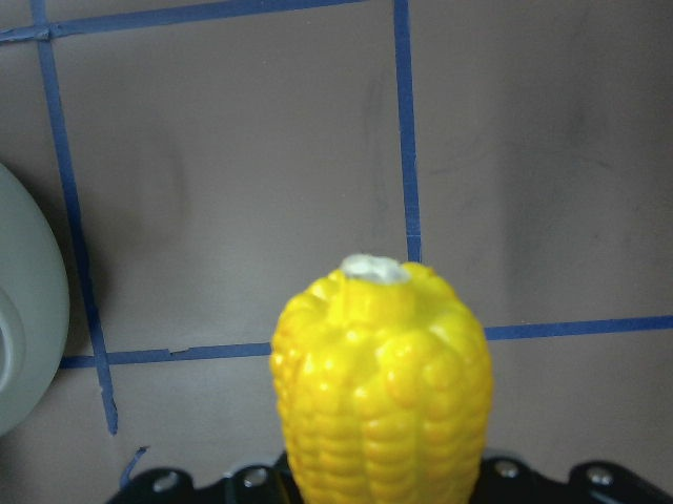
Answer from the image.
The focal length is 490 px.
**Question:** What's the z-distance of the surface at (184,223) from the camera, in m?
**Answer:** approx. 0.348 m

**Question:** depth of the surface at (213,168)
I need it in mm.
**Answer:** approx. 339 mm

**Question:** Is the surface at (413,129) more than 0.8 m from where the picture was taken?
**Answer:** nope

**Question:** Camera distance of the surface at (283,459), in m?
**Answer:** approx. 0.117 m

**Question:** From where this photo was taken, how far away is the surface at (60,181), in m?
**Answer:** approx. 0.346 m

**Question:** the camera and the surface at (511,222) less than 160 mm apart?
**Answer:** nope

